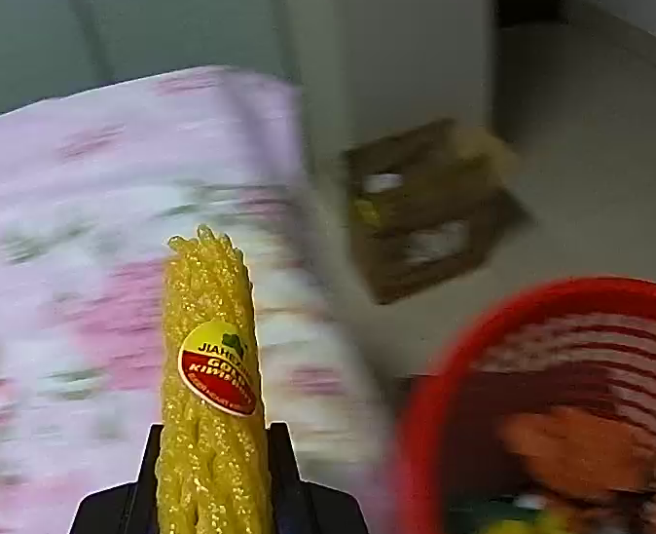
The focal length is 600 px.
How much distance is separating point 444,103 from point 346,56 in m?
0.243

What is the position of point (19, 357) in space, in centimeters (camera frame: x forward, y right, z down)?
(25.3, -14.4, 4.2)

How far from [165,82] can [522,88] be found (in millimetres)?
1545

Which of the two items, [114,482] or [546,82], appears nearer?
[114,482]

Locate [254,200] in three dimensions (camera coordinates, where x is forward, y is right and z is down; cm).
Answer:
(32.5, -4.0, -3.6)

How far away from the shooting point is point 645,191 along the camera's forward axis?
1354 mm

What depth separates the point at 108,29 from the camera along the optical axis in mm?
1035

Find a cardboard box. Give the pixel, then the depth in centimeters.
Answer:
(428,213), 106.8 centimeters

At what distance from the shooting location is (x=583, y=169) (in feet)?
4.714

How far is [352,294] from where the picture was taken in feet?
3.939

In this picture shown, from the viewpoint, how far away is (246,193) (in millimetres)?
329

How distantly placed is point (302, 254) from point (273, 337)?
64mm

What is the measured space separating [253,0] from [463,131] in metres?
0.493

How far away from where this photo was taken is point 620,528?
28.7cm

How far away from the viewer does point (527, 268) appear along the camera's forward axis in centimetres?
120.8

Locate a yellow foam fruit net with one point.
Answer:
(213, 441)

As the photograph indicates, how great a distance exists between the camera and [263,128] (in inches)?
16.91

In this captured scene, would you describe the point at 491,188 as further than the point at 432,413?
Yes

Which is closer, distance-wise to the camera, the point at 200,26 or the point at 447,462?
the point at 447,462
